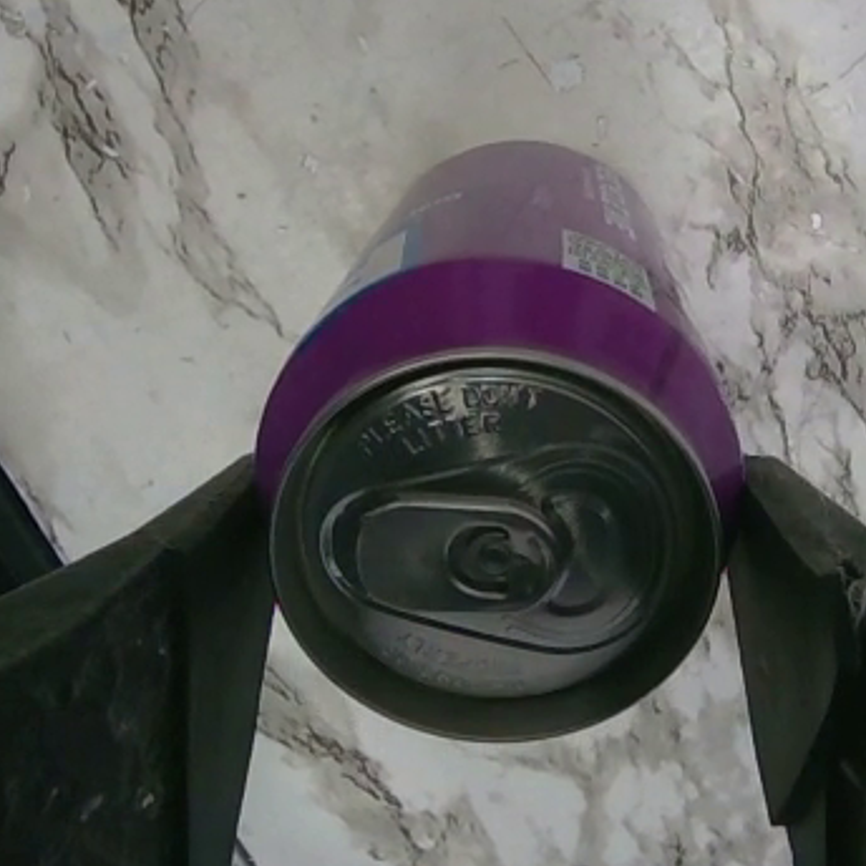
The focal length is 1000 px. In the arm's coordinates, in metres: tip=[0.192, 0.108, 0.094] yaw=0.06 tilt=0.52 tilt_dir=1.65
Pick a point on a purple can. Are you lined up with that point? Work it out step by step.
Purple can: at (494, 497)
Going straight down, the gripper lands at: (508, 471)
Gap right in the picture ≈ 0.000 m
Gap up in the picture ≈ 0.012 m (measured parallel to the ground, though from here the point appears below the landing spot)
Picture right, in the arm's axes = (cos(yaw), sin(yaw)) = (cos(0.06), sin(0.06)) = (0.998, 0.060)
Picture up, in the arm's axes = (-sin(yaw), cos(yaw)) = (-0.060, 0.998)
Move = gap right * picture right + gap up * picture up = 0.000 * (0.998, 0.060) + 0.012 * (-0.060, 0.998) = (-0.001, 0.012) m
Target = tip + move = (0.192, 0.108) + (-0.001, 0.012) = (0.191, 0.120) m
Length of the move = sqrt((-0.001)^2 + 0.012^2) = 0.012 m
Lined up (within 0.02 m)? 0.012 < 0.02, so yes
